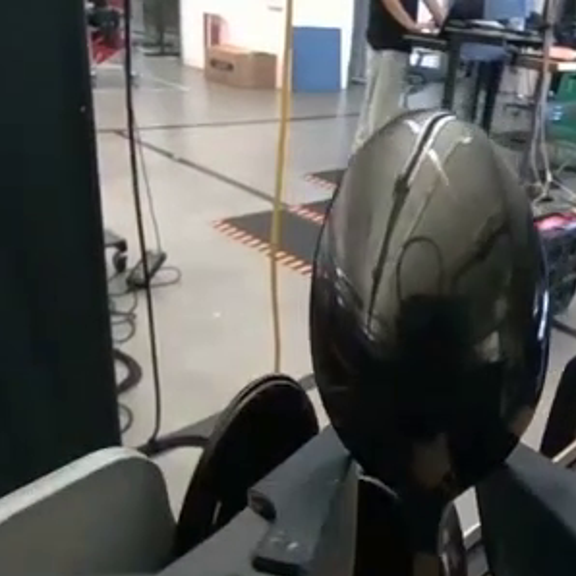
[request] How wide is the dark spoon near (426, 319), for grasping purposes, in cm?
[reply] About 3.3 cm.
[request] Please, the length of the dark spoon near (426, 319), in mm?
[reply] It measures roughly 54 mm.
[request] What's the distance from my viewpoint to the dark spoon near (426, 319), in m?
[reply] Around 0.079 m.
